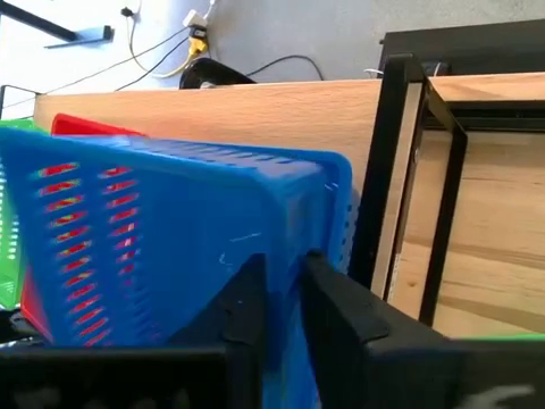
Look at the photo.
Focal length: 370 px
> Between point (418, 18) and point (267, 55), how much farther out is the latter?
By about 0.3m.
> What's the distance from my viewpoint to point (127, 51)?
About 2.0m from the camera.
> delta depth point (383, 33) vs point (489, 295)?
Something like 0.9m.
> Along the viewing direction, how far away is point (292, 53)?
Estimated at 1.4m.
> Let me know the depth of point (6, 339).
Estimated at 0.7m.
